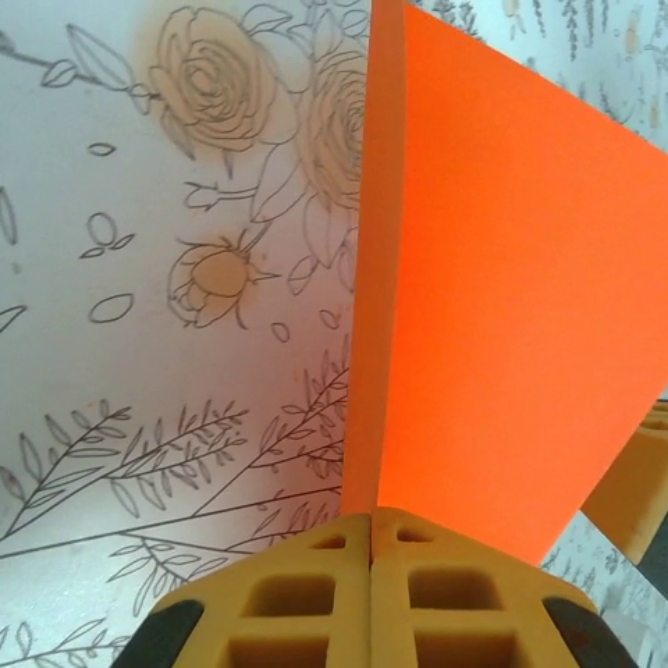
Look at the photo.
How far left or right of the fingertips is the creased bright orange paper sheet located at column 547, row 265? 3 cm right.
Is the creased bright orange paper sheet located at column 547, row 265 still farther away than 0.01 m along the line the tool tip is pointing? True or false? True.
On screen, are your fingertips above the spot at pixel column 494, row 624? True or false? True.
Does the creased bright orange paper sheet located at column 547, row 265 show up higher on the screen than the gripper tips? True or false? True.
